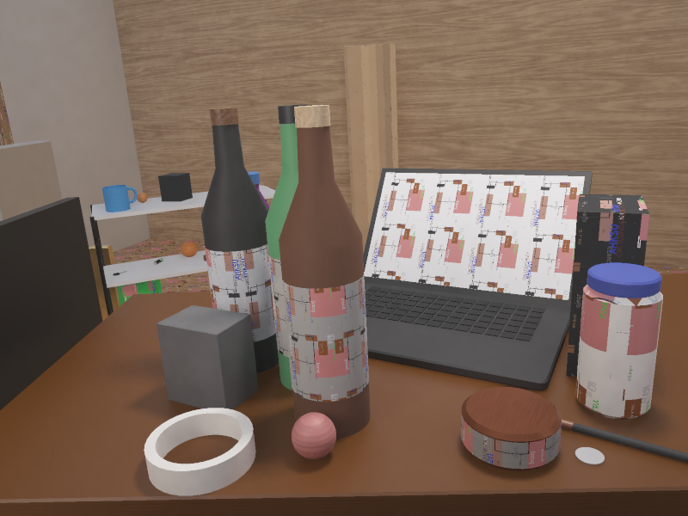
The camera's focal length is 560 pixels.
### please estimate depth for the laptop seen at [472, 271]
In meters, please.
~0.837 m

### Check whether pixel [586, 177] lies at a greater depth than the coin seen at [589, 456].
yes

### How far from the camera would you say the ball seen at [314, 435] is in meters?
~0.476 m

